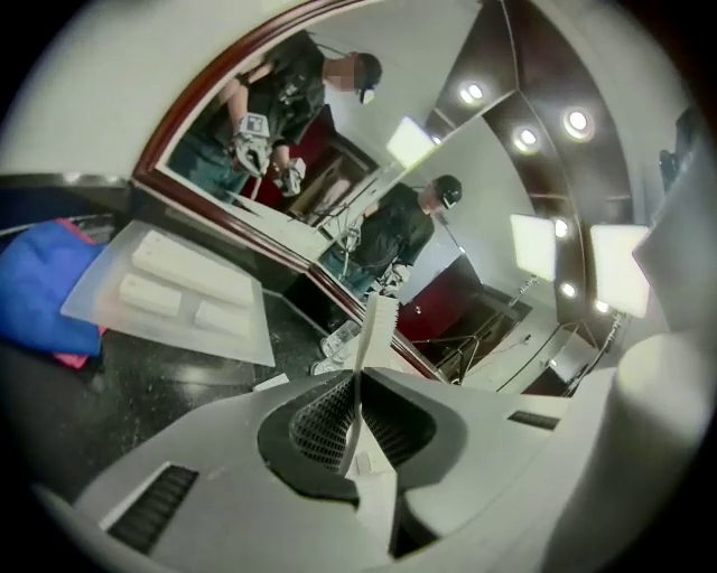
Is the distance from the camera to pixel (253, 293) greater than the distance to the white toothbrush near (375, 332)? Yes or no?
yes
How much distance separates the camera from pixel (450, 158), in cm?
Looks like 117.1 centimetres.
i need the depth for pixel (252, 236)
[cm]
Estimated at 28.6 centimetres.
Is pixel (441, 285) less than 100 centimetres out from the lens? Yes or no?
no
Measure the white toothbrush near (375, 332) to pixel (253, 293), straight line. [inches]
I get 11.0 inches.
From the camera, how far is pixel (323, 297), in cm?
I'd estimate 43.9 centimetres.
